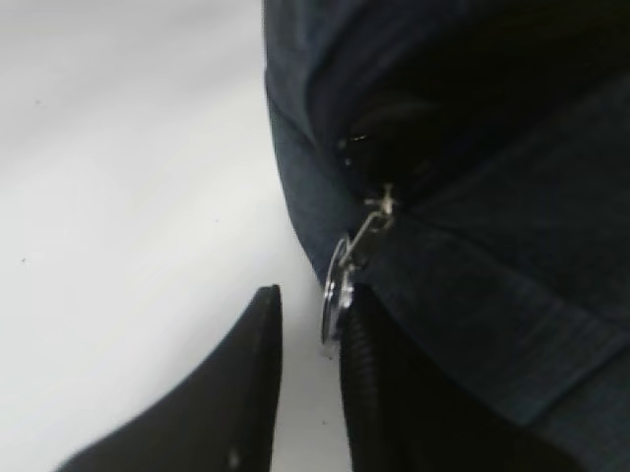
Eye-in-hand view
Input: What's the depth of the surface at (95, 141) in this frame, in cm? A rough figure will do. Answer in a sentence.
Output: The distance between the lens and the surface at (95, 141) is 22 centimeters.
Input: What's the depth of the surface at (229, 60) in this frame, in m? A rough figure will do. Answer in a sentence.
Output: From the lens, the surface at (229, 60) is about 0.26 meters away.
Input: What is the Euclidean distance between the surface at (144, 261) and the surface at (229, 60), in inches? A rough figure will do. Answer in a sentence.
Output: The surface at (144, 261) and the surface at (229, 60) sit about 5 inches from each other.
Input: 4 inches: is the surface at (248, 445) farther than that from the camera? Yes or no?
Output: no
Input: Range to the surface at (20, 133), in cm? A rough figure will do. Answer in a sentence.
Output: Measured from the camera, the surface at (20, 133) is 22 centimeters away.
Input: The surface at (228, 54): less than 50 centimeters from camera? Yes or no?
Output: yes
